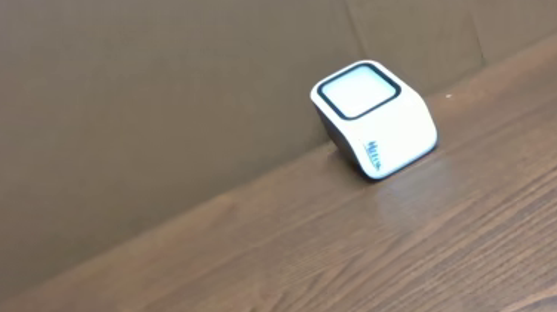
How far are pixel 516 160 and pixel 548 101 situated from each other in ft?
0.357

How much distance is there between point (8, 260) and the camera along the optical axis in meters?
0.692

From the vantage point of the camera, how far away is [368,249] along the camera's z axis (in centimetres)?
40.0

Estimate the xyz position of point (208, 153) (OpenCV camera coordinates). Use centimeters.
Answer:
(-9.0, -0.3, 64.6)

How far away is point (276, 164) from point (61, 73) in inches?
11.01

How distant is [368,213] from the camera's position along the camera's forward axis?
0.447m

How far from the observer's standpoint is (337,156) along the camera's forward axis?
0.586 m

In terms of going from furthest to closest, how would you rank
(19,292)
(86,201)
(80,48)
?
(19,292) > (86,201) > (80,48)

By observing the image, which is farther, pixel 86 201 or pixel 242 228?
pixel 86 201

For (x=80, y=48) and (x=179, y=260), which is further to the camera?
(x=80, y=48)

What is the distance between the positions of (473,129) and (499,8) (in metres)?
0.210

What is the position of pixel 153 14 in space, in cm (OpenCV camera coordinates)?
(-14.0, -16.1, 57.5)

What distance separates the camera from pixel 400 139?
0.479 meters

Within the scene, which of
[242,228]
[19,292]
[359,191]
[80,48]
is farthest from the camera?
[19,292]

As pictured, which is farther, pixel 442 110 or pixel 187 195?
pixel 187 195

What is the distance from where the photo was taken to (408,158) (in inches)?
19.09

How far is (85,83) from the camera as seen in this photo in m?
0.602

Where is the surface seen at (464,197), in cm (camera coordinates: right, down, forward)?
(16.1, 3.6, 40.0)

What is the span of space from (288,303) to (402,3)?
395 millimetres

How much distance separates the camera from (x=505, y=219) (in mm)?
354

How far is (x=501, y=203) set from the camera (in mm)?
372

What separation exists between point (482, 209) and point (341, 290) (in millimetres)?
133

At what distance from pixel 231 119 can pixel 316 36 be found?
0.488 feet
